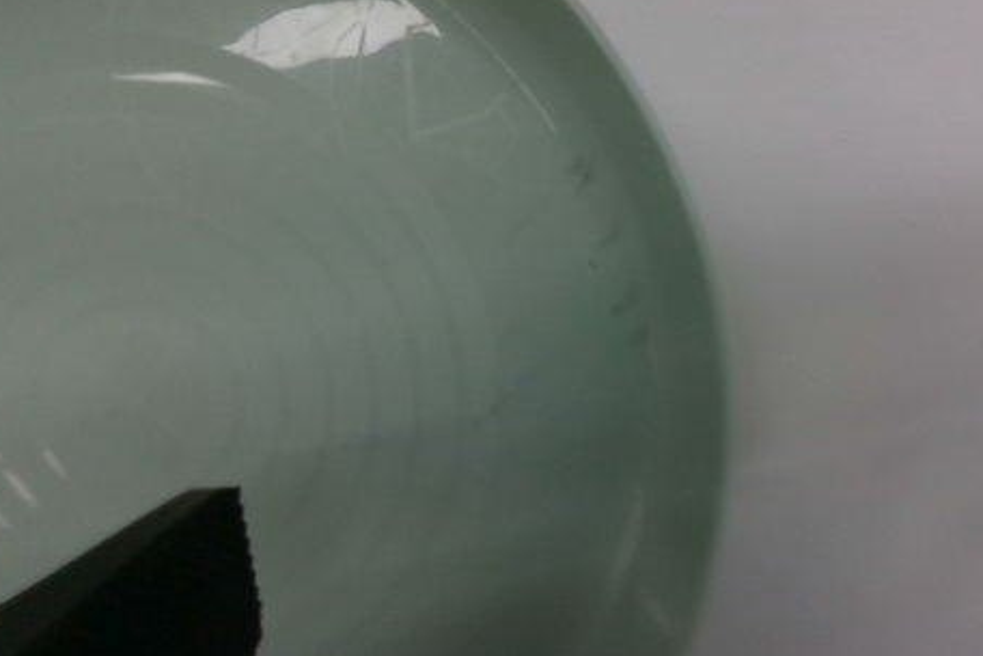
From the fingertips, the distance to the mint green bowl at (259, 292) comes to 8.4 centimetres.
